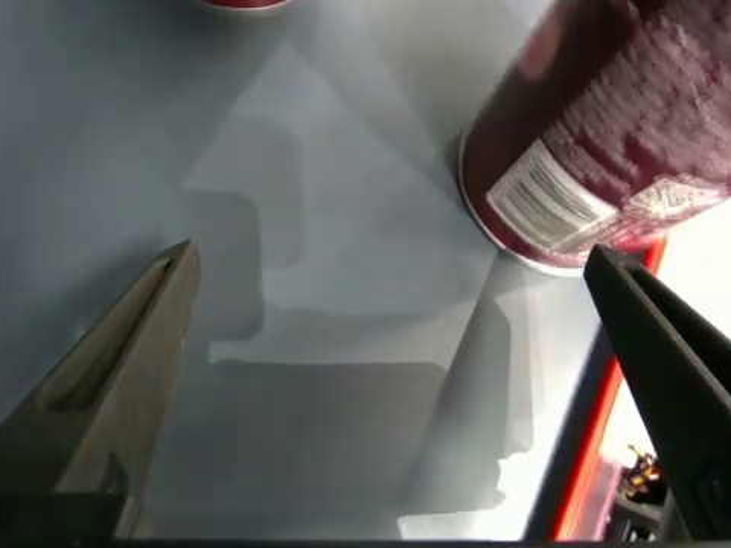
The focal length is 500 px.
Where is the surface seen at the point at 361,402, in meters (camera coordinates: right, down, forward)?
(-0.001, 0.037, 0.142)

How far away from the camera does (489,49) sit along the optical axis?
0.595 ft

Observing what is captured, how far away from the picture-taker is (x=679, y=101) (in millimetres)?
93

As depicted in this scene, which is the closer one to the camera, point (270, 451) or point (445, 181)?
point (270, 451)

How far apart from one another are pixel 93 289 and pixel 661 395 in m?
0.144

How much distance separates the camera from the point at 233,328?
0.144 meters

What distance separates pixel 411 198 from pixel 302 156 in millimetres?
38

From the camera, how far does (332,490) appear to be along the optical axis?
0.134m

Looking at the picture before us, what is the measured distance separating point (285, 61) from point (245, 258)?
7.1 cm

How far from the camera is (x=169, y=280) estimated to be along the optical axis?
10.6 centimetres

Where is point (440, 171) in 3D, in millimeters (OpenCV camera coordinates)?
(24, -34, 165)

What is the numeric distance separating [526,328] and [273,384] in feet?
0.256

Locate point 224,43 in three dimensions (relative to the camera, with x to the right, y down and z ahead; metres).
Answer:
(-0.048, -0.078, 0.170)

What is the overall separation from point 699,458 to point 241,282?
0.383ft

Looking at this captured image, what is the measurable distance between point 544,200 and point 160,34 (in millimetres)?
136

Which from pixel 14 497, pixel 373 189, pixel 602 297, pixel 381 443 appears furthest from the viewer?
pixel 373 189

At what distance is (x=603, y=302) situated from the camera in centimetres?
11.8

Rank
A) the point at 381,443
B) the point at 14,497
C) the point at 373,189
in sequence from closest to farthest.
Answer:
the point at 14,497, the point at 381,443, the point at 373,189

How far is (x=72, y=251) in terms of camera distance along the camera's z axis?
14.5 cm

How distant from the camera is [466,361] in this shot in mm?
149

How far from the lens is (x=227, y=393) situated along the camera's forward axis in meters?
0.139

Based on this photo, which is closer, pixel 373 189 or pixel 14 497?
pixel 14 497
